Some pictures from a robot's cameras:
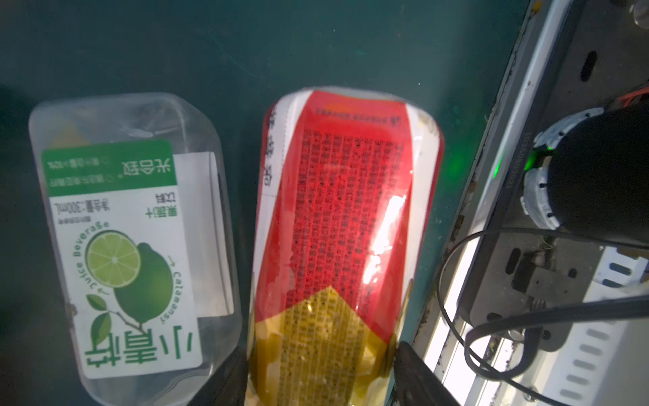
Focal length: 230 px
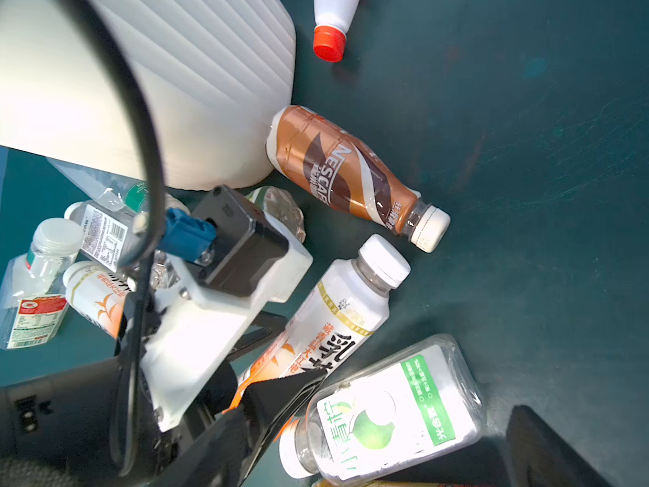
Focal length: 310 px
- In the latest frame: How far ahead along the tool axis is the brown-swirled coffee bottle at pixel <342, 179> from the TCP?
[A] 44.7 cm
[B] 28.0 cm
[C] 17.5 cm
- C
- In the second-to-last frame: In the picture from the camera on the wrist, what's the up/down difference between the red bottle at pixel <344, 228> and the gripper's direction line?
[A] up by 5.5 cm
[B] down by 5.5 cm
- A
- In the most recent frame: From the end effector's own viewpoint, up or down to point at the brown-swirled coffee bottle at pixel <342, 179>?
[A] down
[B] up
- B
